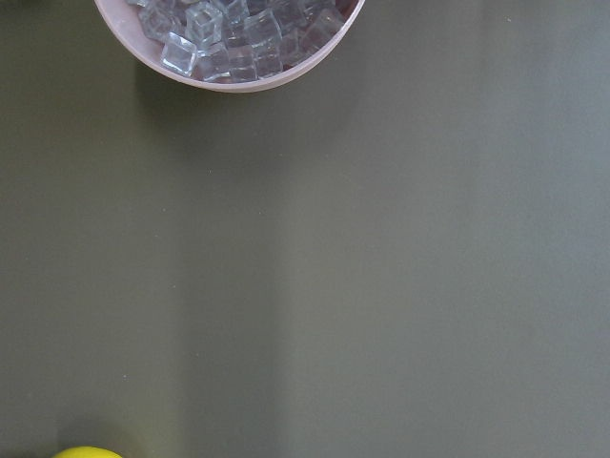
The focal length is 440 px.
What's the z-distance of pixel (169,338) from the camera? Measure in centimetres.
39.9 centimetres.
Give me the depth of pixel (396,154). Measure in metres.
0.381 metres.
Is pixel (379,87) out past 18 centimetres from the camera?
Yes.
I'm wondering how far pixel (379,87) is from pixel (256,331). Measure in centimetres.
24.0 centimetres.
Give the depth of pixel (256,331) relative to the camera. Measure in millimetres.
394 millimetres.
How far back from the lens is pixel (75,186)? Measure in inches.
15.7 inches.
